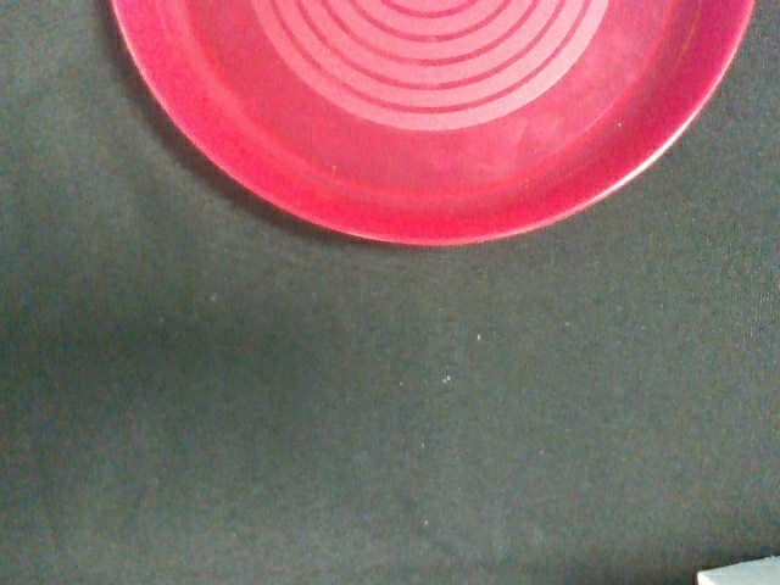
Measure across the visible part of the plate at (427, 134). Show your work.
Real size ≈ 14.6 cm
Edge pixels: (174, 122), (690, 122)
Size in pixels = 690 − 174 = 516 px
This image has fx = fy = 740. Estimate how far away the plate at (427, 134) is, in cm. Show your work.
Depth = focal length × real size / size in pixels = 740 × 14.6 / 516 = 20.9 cm
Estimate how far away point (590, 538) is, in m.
0.230
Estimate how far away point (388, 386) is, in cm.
23.1
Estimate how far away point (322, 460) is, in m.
0.231
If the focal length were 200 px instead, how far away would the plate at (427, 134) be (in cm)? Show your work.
Depth = focal length × real size / size in pixels = 200 × 14.6 / 516 = 5.7 cm
